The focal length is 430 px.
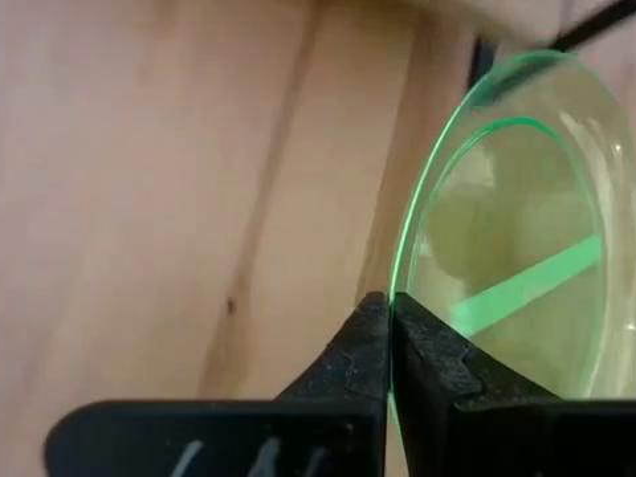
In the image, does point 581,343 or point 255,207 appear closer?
point 255,207

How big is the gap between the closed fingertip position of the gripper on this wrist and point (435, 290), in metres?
0.06

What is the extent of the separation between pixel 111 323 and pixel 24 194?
0.04 metres

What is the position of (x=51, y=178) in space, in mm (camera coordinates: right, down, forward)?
(-79, -18, 132)

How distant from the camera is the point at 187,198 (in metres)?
0.14

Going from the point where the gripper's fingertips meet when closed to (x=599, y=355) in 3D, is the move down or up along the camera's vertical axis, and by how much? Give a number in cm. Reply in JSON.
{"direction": "down", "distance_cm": 3.4}

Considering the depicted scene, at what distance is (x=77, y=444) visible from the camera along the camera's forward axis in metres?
0.04

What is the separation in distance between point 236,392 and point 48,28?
0.418 ft

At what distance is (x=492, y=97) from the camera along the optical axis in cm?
16.0

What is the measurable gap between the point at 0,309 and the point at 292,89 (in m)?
0.11

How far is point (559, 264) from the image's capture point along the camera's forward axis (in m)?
0.18

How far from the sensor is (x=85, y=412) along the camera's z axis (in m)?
0.04

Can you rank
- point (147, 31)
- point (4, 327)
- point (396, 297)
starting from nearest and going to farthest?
point (396, 297), point (4, 327), point (147, 31)

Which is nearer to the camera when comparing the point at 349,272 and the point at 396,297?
the point at 396,297

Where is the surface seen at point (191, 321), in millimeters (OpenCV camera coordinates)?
(-40, 27, 140)

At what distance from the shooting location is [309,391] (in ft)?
0.20

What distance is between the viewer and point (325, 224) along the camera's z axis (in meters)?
0.16

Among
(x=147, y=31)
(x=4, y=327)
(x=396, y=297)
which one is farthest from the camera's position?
(x=147, y=31)

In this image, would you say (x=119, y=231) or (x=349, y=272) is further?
(x=349, y=272)

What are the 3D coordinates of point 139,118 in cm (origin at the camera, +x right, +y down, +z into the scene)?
(-5.7, -3.8, 14.2)

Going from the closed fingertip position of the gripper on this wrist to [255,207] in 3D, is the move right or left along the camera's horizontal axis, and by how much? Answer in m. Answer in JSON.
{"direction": "left", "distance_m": 0.039}

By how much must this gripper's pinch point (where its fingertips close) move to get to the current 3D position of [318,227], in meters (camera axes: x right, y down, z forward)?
(-0.017, -0.024, 0.048)

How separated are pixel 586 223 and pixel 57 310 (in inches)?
8.23

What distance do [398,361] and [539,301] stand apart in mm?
120

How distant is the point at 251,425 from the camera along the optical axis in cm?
3.6

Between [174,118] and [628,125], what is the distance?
0.21m

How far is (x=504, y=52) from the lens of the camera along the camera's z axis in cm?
19.4
